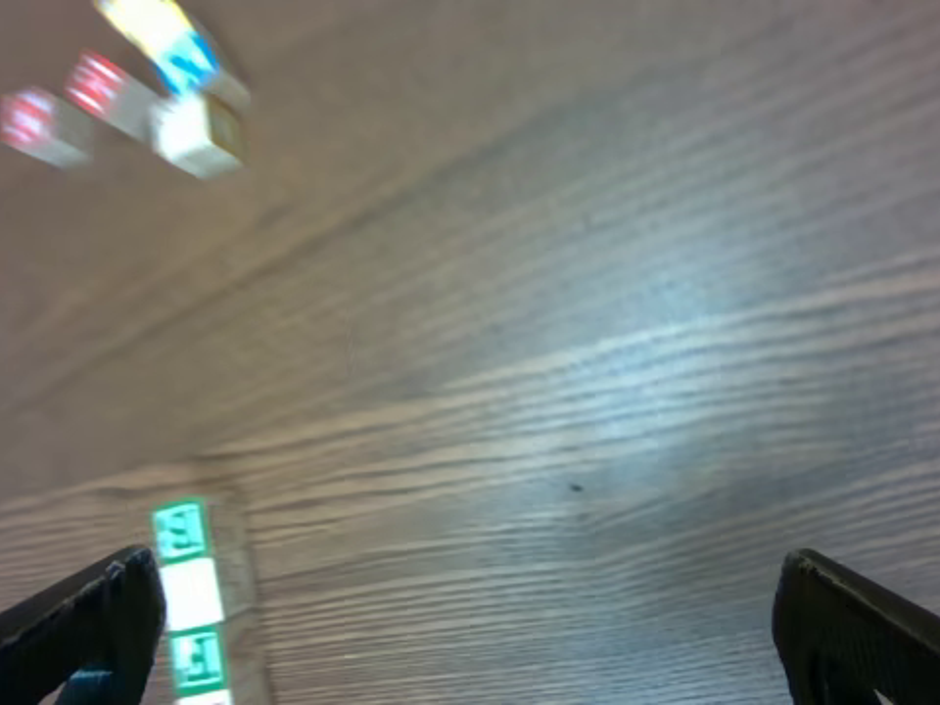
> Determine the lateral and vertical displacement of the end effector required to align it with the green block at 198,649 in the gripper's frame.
left 12.8 centimetres, down 18.5 centimetres
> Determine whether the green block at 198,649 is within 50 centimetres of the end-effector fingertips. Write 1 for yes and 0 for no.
1
